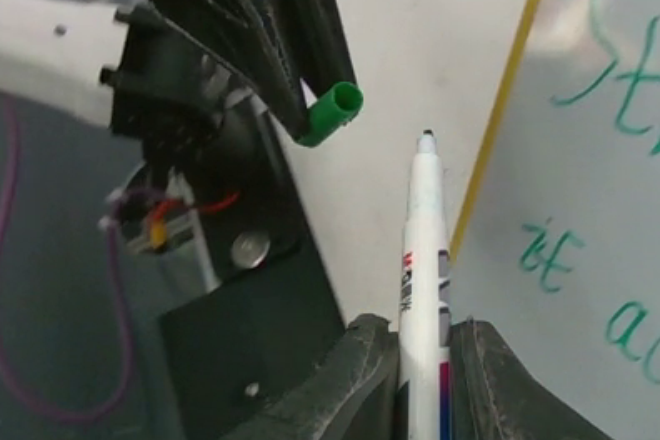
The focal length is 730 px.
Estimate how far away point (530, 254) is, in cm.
38.7
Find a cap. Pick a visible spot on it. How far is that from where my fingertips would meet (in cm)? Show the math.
Where the fingertips would meet: at (423, 329), depth ~ 14.9 cm
Cap: at (330, 109), depth ~ 23.1 cm
Ahead = object depth - fingertip depth = 23.1 - 14.9 = 8.2 cm
Right of the fingertips ~ -3.1 cm
Down from the fingertips ~ -6.0 cm
Straight-line distance = sqrt(ahead**2 + right**2 + down**2) = sqrt(8.2**2 + (-3.1)**2 + (-6.0)**2) = 10.6 cm
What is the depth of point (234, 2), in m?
0.240
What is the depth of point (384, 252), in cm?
52.7
